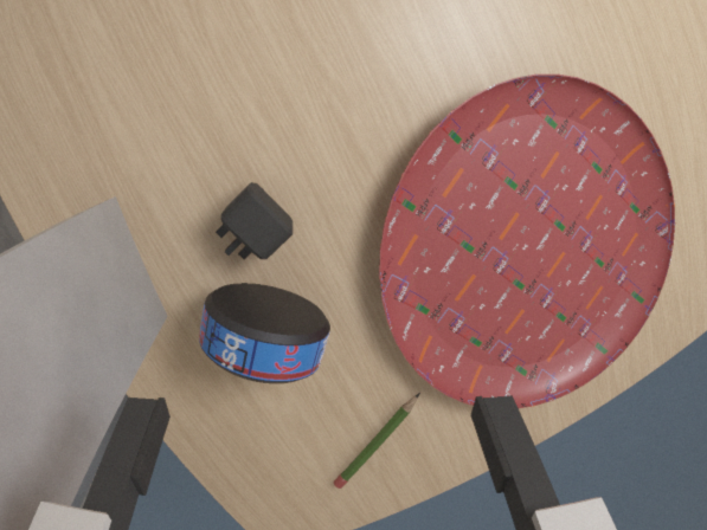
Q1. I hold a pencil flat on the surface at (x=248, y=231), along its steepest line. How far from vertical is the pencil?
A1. ~90 degrees

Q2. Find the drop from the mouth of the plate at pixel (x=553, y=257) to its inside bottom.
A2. ~1 inch

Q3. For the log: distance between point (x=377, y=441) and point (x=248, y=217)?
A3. ~9 inches

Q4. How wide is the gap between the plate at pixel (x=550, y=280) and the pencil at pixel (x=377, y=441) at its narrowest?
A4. ~1 inch

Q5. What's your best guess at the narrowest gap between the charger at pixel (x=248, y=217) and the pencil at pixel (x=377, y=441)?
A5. ~7 inches

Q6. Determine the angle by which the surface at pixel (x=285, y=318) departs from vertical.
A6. ~0 degrees

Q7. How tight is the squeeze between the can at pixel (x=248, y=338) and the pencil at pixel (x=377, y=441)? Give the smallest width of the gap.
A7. ~4 inches

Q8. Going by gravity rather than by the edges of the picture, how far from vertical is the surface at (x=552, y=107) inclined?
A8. ~66 degrees

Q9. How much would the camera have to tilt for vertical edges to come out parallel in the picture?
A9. ~70 degrees

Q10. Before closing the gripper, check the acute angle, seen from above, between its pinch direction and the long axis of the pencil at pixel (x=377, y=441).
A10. ~56 degrees

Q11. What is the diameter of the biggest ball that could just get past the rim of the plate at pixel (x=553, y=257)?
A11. ~11 inches

